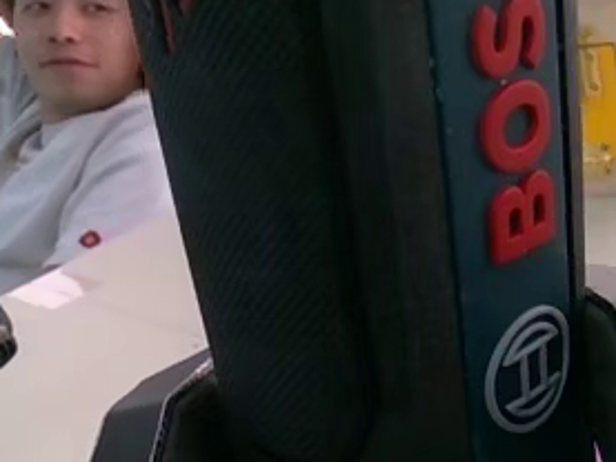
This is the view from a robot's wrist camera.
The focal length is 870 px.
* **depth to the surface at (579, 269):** 7.6cm
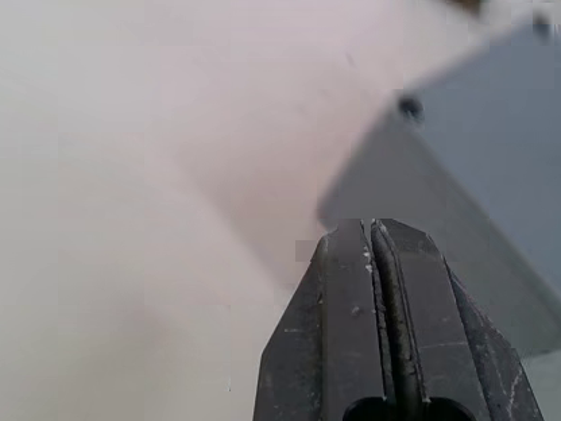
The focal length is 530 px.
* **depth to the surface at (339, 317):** 6.5cm
